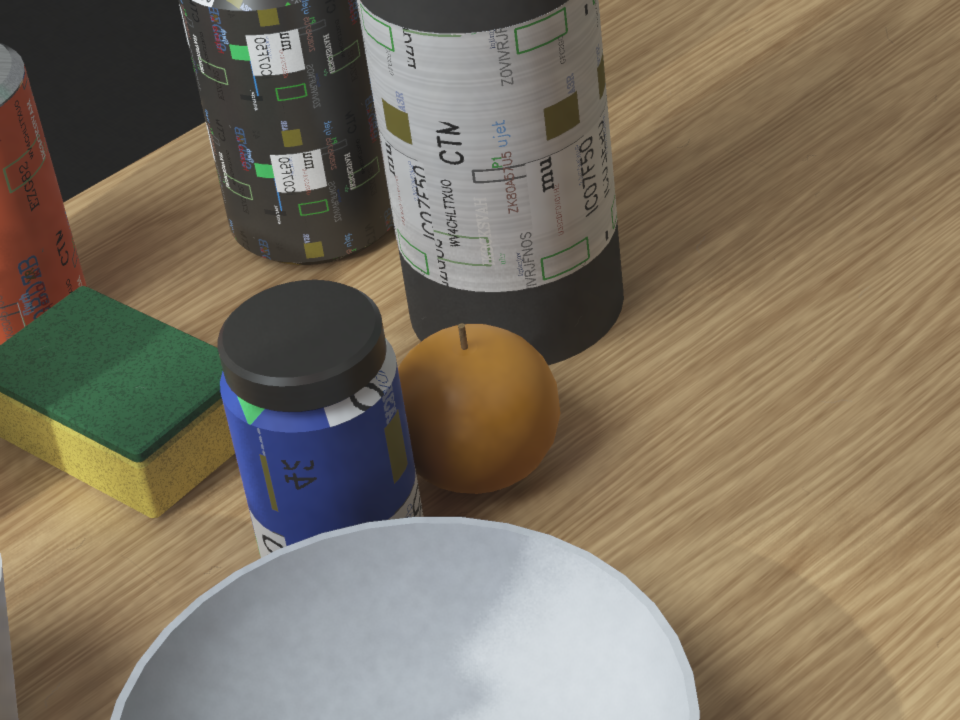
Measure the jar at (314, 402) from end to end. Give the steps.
Actual size ≈ 8.6 cm
Edges: (286, 283), (345, 527)
Apparent size = √((345 − 286)² + (527 − 283)²) = 251 px
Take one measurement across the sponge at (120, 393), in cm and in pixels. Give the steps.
Actual size ≈ 6.9 cm
Edges: (75, 477), (159, 321)
Apparent size = √((159 − 75)² + (477 − 321)²) = 177 px
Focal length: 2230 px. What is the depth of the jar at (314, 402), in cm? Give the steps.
Depth = focal length × actual size / apparent size = 2230 × 8.6 / 251 = 76.4 cm
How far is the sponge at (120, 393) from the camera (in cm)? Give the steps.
Depth = focal length × actual size / apparent size = 2230 × 6.9 / 177 = 86.9 cm
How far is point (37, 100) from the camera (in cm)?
223.3
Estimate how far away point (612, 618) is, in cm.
71.9
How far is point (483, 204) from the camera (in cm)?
82.4
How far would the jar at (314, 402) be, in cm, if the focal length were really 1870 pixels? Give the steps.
Depth = focal length × actual size / apparent size = 1870 × 8.6 / 251 = 64.1 cm
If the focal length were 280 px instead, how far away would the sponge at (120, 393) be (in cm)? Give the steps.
Depth = focal length × actual size / apparent size = 280 × 6.9 / 177 = 10.9 cm
